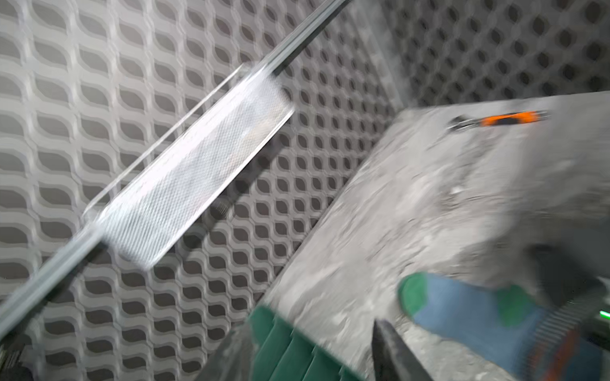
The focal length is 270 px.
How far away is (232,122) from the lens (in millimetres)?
508

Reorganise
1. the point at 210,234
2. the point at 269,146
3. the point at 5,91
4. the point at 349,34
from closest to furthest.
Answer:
the point at 5,91 → the point at 210,234 → the point at 269,146 → the point at 349,34

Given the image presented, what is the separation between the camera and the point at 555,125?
0.53 metres

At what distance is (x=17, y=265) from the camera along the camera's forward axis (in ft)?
1.55

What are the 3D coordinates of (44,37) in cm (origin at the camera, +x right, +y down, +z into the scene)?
(-43.2, -23.8, 45.5)

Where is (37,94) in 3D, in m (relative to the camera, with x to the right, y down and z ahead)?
(-0.446, -0.150, 0.459)

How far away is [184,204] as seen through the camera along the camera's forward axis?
0.48 metres

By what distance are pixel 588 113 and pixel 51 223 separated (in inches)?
40.26

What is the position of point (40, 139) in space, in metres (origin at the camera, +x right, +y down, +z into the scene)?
(-0.448, -0.080, 0.469)

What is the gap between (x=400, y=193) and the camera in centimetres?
66.5

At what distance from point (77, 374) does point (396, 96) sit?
1.08 metres

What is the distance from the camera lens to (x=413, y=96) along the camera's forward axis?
0.92 meters

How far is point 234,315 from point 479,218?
60.5cm

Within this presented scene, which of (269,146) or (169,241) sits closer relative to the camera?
(169,241)

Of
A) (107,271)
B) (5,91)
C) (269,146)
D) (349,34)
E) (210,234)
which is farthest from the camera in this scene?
(349,34)

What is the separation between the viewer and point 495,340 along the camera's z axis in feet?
1.22

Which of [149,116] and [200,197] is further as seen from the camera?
[149,116]

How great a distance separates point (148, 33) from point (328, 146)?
0.49 metres

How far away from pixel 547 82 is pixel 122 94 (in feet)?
3.04

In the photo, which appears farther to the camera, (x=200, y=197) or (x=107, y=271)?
(x=107, y=271)

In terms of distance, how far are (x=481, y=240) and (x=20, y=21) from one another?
2.762ft

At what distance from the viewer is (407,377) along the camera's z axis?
72 mm

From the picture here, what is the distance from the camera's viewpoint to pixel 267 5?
0.65 m
